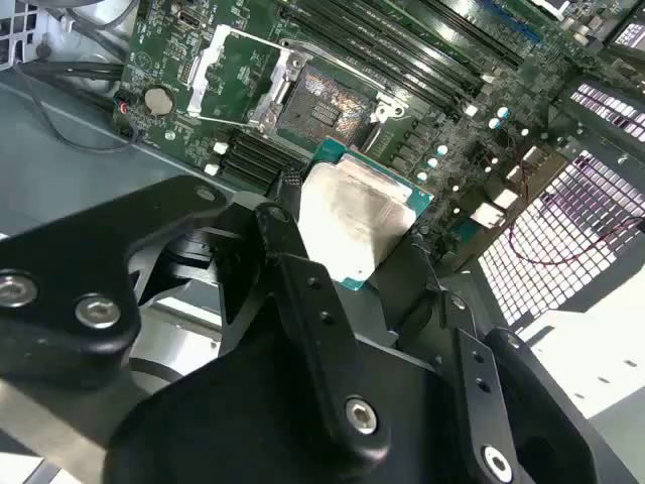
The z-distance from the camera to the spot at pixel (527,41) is 269 mm.
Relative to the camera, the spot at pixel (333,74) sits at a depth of 282 mm.
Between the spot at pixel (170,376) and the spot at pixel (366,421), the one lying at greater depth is the spot at pixel (170,376).
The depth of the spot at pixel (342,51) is 274 mm.
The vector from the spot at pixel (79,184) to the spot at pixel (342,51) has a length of 195 mm.
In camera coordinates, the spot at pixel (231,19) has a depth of 266 mm.
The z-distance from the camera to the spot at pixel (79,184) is 253 mm.
